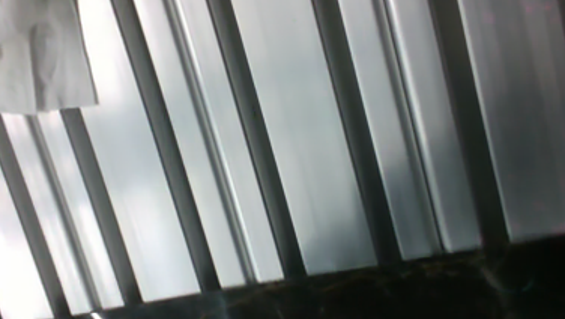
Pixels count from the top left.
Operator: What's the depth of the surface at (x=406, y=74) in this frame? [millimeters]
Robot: 250
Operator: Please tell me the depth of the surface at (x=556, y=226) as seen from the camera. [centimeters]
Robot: 24.7
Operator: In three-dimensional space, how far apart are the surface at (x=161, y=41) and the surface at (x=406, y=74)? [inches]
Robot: 3.8
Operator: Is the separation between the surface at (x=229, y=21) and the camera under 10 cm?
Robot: No.
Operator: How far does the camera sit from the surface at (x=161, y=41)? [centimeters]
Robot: 27.2
